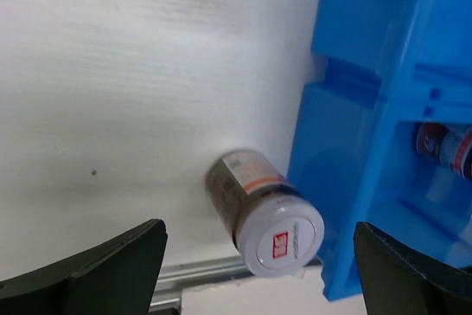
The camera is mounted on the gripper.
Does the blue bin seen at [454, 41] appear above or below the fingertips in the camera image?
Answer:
In the camera image, the blue bin seen at [454, 41] is above the fingertips.
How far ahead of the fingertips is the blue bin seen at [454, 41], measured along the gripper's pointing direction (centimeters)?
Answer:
23.6 cm in the pointing direction.
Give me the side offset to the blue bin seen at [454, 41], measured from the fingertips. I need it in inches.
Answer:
Looks like 7.1 in to the right.
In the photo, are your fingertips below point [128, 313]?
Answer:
No.
